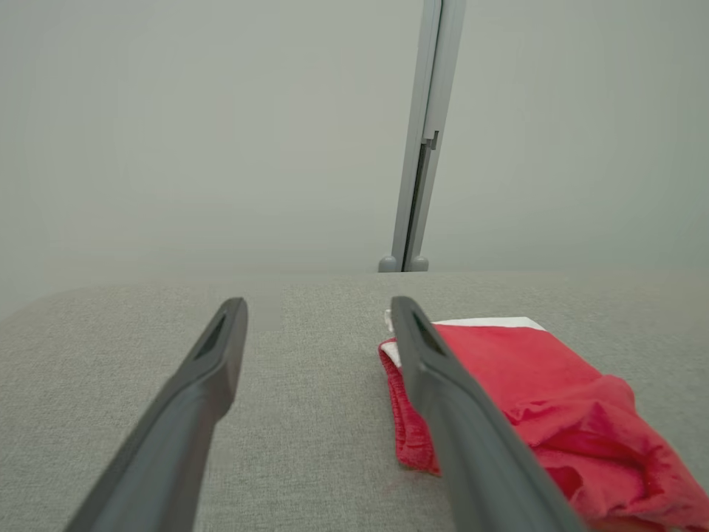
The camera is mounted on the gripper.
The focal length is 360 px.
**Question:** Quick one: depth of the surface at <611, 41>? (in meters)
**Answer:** The z-distance from the camera to the surface at <611, 41> is 0.697 meters.

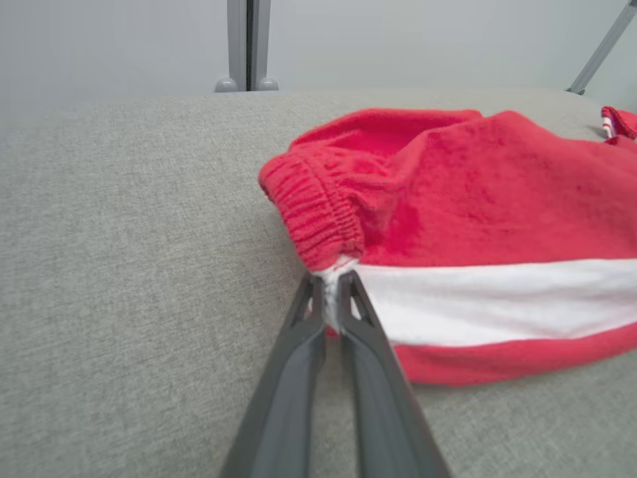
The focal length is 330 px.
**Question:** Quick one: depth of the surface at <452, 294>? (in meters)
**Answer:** The z-distance from the camera to the surface at <452, 294> is 0.123 meters.

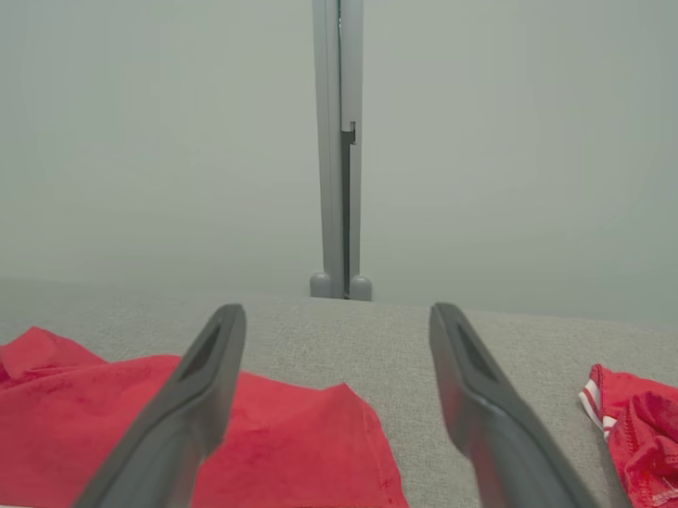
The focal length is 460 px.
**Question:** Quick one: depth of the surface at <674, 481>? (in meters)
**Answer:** The z-distance from the camera to the surface at <674, 481> is 0.238 meters.

